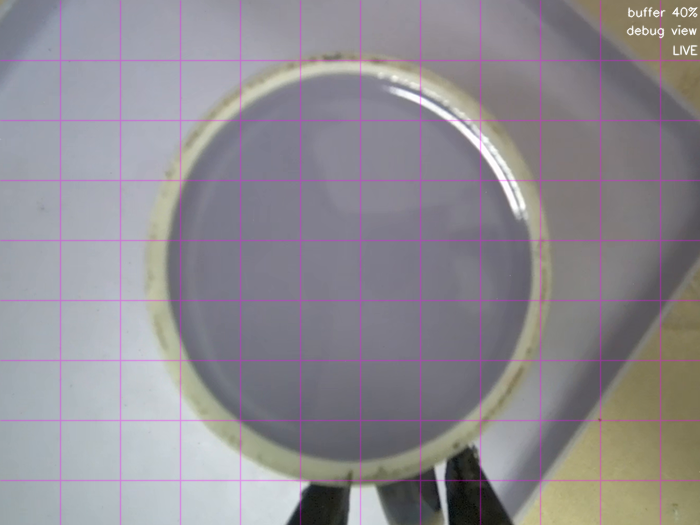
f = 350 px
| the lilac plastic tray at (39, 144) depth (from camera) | 6.4 inches |
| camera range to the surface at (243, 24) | 6.1 inches |
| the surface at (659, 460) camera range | 5.5 inches |
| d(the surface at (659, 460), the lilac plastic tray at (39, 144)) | 11.5 inches |
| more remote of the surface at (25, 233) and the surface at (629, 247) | the surface at (25, 233) |
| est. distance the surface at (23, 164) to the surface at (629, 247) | 10.0 inches |
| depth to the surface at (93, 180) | 6.3 inches |
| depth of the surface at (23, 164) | 6.4 inches |
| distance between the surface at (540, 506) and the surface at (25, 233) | 9.5 inches |
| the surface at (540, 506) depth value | 5.7 inches |
